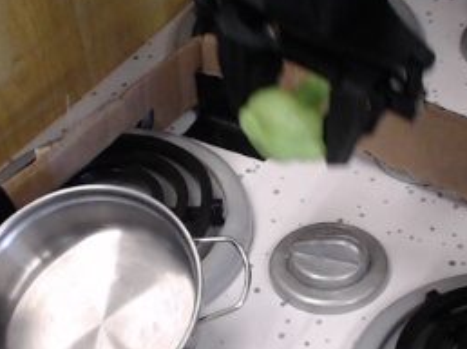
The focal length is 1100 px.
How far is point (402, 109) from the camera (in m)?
0.407
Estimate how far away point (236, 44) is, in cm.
42.2
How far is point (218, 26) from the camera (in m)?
0.421
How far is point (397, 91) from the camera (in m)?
0.405
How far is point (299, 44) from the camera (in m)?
0.417
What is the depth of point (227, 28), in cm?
41.9
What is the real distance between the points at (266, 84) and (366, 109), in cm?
6.6
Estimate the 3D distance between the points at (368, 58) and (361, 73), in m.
0.006
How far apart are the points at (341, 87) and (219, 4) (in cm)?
6.3
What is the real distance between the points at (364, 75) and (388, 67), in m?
0.010
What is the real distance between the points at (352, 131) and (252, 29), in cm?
5.5
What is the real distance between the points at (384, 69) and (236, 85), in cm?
6.8
